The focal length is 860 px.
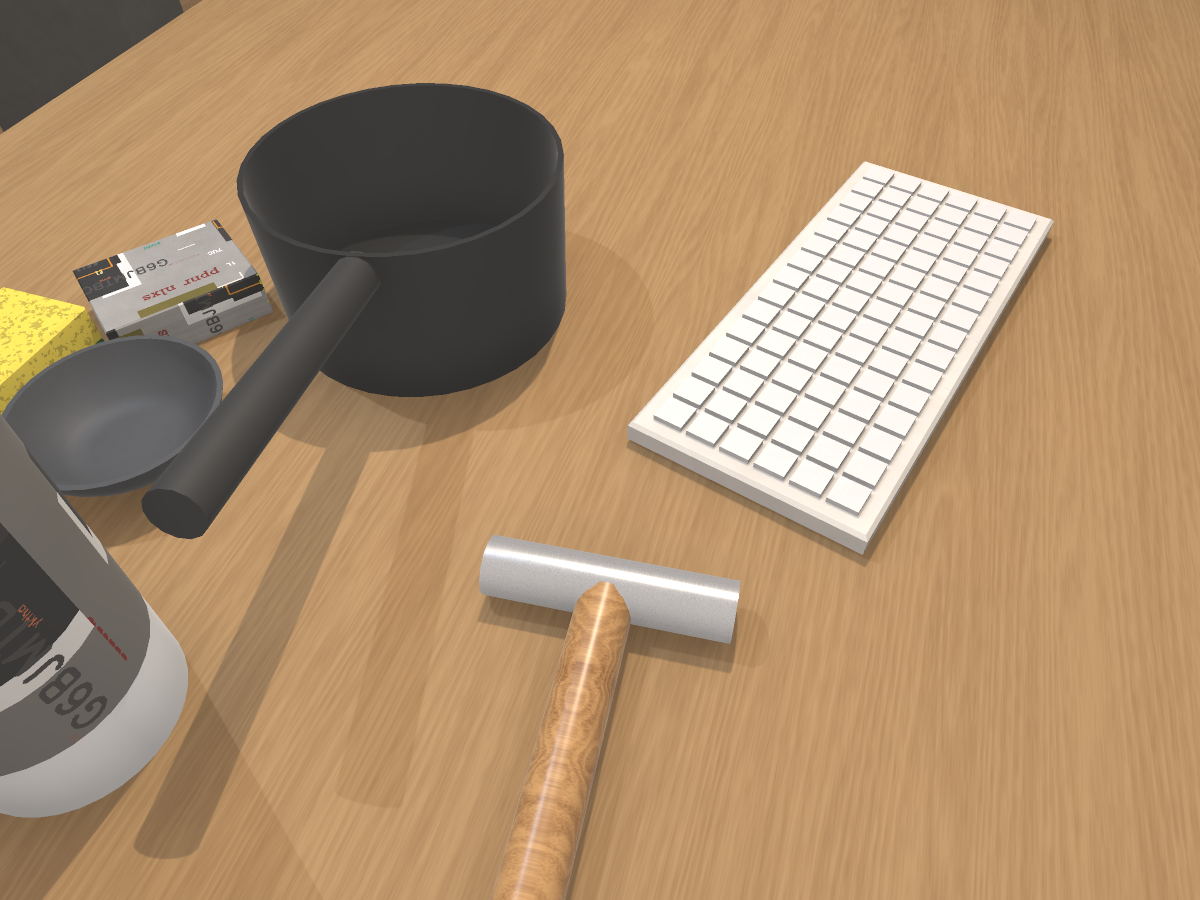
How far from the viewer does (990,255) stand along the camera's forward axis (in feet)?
1.719

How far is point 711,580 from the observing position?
1.193 ft

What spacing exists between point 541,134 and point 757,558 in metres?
0.267

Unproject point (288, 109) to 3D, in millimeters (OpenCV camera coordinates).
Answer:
(-248, -271, 685)

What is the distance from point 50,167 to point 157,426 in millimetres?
314

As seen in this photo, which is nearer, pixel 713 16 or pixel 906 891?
pixel 906 891

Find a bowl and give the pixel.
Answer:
(115, 412)

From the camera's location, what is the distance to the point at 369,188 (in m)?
0.545

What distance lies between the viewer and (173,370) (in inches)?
18.29

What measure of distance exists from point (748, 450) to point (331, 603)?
208 mm

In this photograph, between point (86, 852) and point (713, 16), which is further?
point (713, 16)

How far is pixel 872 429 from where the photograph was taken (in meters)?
0.430

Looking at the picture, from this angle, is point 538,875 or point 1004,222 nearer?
point 538,875

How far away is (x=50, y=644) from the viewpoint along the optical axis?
278 mm

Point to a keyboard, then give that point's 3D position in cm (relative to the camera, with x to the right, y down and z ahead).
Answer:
(846, 352), at (13.4, -5.3, 46.7)

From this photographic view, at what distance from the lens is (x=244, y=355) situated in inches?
19.52

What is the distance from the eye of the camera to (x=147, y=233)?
0.576m

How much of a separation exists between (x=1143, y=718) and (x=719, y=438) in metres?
0.213

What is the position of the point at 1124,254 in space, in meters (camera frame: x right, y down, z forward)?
(0.334, -0.125, 0.549)
